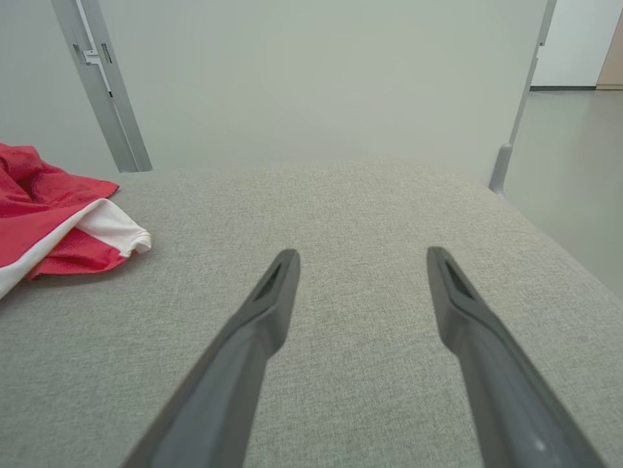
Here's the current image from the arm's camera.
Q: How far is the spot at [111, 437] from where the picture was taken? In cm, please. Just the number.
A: 17.8
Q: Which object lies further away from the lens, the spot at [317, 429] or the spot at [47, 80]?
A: spot at [47, 80]
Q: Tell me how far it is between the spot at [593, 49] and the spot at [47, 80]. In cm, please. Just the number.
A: 434.9
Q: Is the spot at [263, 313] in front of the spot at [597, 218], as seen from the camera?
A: yes
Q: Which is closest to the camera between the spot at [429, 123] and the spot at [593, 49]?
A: spot at [429, 123]
